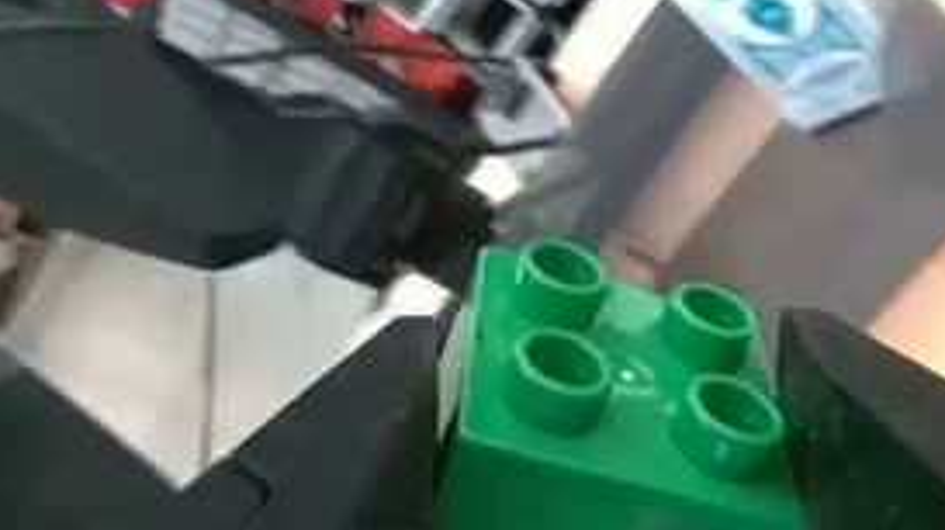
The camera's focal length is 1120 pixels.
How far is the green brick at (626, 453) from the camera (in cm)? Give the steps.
True size ≈ 2.9 cm
Edge pixels: (458, 413), (795, 493)
Size in pixels = √((795 − 458)² + (493 − 413)²) = 346 px
Distance from the camera = focal length × true size / size in pixels = 1120 × 2.9 / 346 = 9.4 cm
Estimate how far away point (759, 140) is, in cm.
51.5
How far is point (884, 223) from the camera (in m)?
0.420
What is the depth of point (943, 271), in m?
0.391
